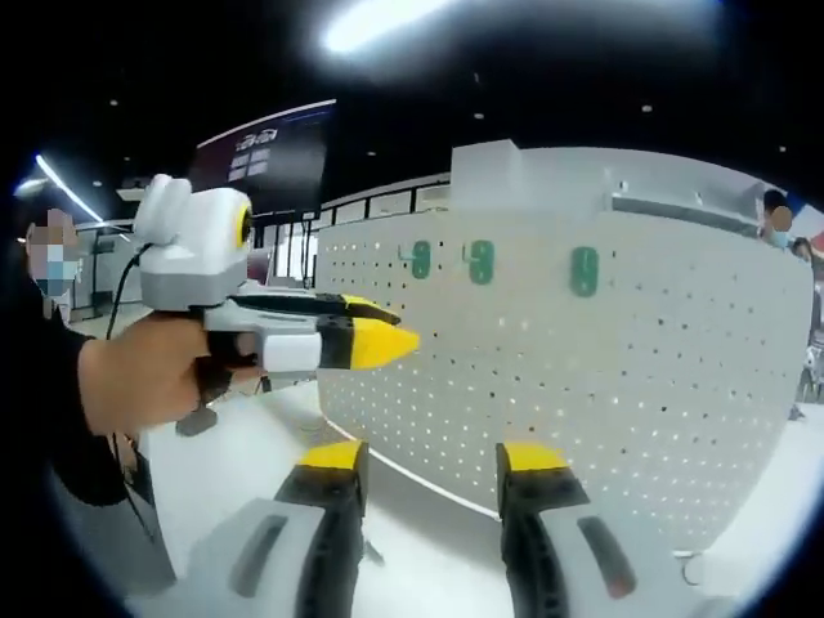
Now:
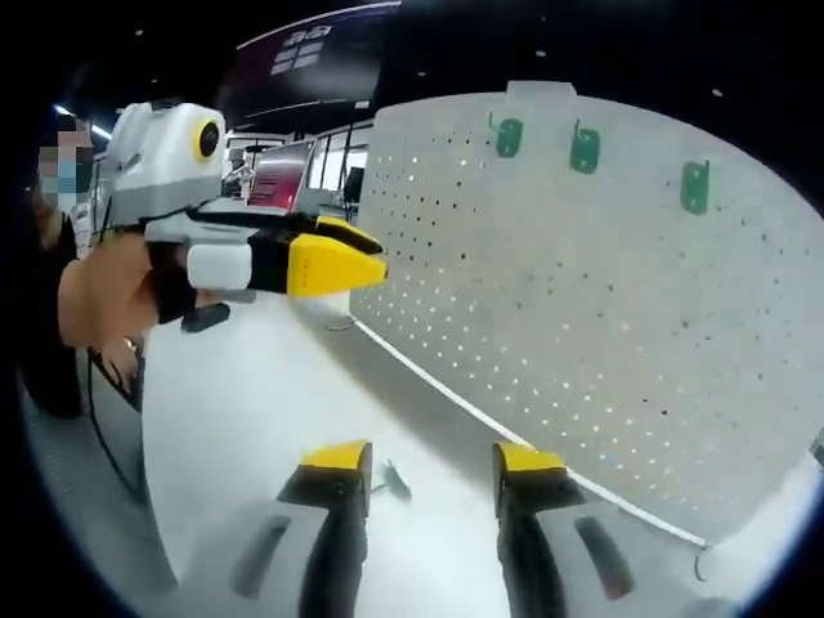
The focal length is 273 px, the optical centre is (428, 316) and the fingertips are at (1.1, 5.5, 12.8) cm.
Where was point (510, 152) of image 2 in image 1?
[423, 273]
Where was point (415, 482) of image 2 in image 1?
[388, 550]
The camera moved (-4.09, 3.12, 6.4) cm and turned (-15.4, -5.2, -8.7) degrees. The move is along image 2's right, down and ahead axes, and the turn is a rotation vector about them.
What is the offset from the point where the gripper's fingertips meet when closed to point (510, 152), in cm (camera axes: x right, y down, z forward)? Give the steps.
In image 1: (423, 273)
Lens distortion: too large to triangulate
Estimated depth: about 22.4 cm
Right of the camera: about 8.0 cm
Down from the camera: about -16.1 cm
Offset = (right, down, depth) - fingertips = (8.0, -16.1, 22.4) - (1.1, 5.5, 12.8) = (6.9, -21.6, 9.6) cm
Is that point where the fingertips would close? no
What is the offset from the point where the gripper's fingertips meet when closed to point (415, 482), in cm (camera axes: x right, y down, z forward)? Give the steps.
In image 1: (388, 550)
Lens distortion: too large to triangulate
Estimated depth: about 22.2 cm
Right of the camera: about -1.3 cm
Down from the camera: about 15.6 cm
Offset = (right, down, depth) - fingertips = (-1.3, 15.6, 22.2) - (1.1, 5.5, 12.8) = (-2.4, 10.1, 9.4) cm
Is that point where the fingertips would close? no
